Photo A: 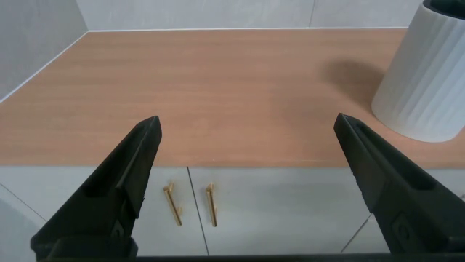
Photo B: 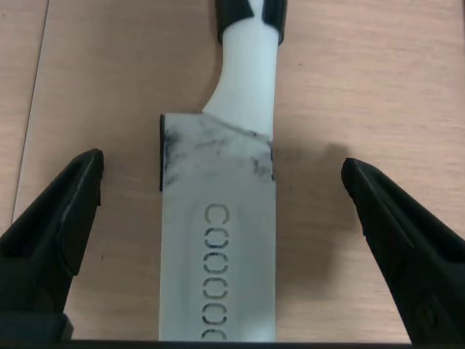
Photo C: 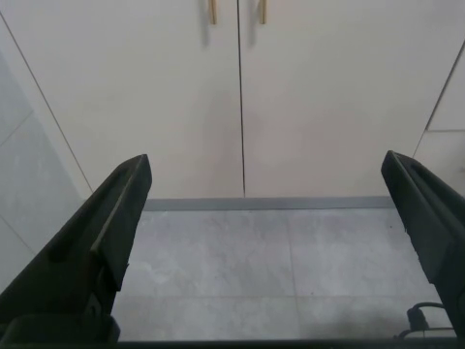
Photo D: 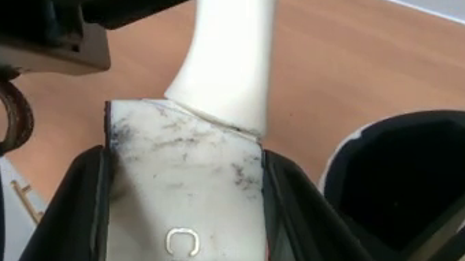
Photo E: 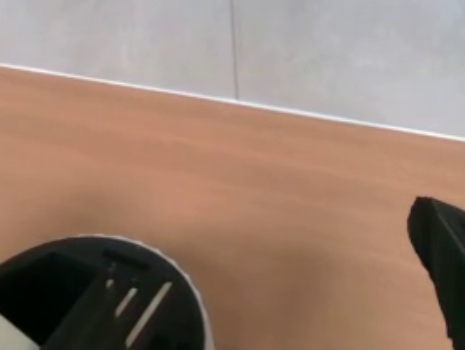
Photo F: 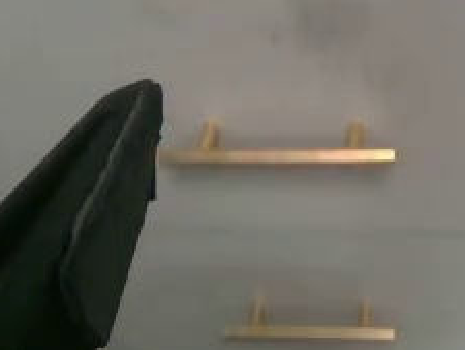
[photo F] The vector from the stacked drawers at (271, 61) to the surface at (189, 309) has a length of 32.0cm.
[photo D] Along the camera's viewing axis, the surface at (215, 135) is 12.0cm out.
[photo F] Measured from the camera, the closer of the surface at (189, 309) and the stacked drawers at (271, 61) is the stacked drawers at (271, 61).
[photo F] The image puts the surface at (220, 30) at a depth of 39.5cm.
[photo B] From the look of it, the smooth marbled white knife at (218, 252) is 12.3cm from the camera.
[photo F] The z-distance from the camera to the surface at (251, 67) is 41.4cm.
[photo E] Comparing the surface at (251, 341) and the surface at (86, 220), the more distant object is the surface at (86, 220).
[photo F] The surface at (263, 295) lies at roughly 62.2cm from the camera.
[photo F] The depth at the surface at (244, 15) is 38.5cm.
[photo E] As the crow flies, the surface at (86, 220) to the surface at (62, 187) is 7.3cm.
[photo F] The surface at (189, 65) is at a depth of 41.9cm.
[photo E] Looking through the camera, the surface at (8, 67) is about 86.2cm away.
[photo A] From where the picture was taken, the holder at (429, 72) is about 36.3cm away.
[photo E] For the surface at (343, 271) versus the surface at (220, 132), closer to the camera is the surface at (343, 271).
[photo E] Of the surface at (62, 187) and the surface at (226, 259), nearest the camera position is the surface at (226, 259).
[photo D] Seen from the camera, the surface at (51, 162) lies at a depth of 56.0cm.
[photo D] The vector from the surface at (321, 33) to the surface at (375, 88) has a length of 14.6cm.
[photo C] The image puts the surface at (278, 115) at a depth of 68.6cm.
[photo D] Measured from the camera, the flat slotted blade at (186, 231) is 11.2cm away.
